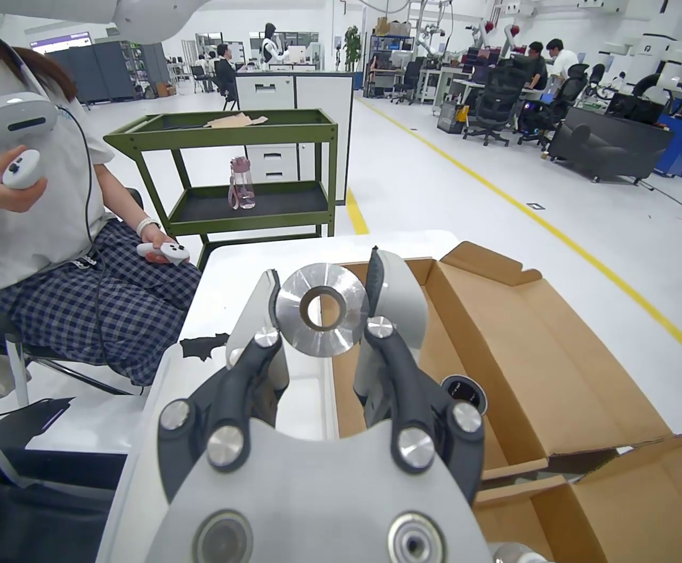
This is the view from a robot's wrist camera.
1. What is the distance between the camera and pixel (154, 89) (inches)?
Looks like 181.8 inches.
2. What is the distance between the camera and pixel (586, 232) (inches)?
Looks like 73.1 inches.
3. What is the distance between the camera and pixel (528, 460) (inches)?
Looks like 9.9 inches.
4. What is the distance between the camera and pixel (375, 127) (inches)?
Looks like 165.1 inches.
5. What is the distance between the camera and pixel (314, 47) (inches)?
Looks like 207.5 inches.
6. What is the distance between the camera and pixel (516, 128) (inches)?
Looks like 162.4 inches.
